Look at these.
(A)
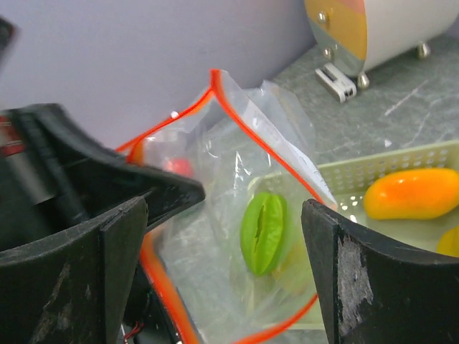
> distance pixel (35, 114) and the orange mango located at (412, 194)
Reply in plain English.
Somewhere around 16.0 inches.
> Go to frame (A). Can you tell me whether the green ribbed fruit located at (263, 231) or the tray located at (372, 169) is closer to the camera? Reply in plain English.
the green ribbed fruit
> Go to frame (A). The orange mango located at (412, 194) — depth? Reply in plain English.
Roughly 14.4 inches.
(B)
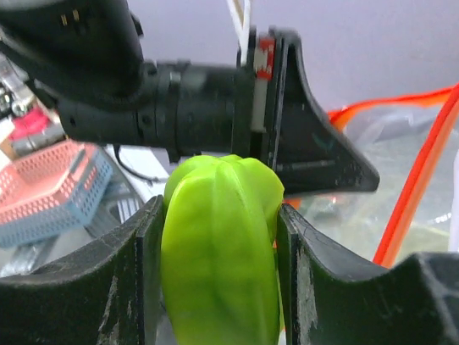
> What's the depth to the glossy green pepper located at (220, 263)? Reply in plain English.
It's roughly 4.4 inches from the lens.
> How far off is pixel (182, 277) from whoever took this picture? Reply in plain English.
Maybe 4.6 inches.
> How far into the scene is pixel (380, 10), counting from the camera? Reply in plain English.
Estimated at 20.6 inches.
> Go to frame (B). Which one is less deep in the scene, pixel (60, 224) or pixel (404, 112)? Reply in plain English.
Pixel (404, 112) is closer to the camera.
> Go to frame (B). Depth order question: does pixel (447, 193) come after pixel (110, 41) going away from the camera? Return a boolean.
true
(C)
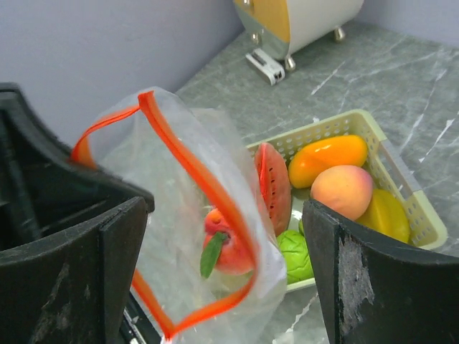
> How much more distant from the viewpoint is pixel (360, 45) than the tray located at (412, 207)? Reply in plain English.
Roughly 9.6 inches.
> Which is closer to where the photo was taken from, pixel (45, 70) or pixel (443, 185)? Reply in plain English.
Pixel (443, 185) is in front.
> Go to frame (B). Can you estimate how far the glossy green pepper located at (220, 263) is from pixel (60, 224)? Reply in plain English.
Somewhere around 29.7 inches.
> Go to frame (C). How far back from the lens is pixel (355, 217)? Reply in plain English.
That's 14.0 inches.
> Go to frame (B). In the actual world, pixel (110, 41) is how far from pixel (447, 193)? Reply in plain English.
~21.8 inches
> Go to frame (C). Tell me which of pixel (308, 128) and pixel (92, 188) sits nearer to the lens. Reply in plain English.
Pixel (92, 188), by the look of it.
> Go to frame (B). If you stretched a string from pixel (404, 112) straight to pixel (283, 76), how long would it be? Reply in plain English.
22.5 inches
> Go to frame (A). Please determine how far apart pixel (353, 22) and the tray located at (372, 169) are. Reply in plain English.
Estimated: 9.4 inches.
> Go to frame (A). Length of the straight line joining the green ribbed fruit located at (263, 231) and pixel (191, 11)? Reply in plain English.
I'd say 17.4 inches.
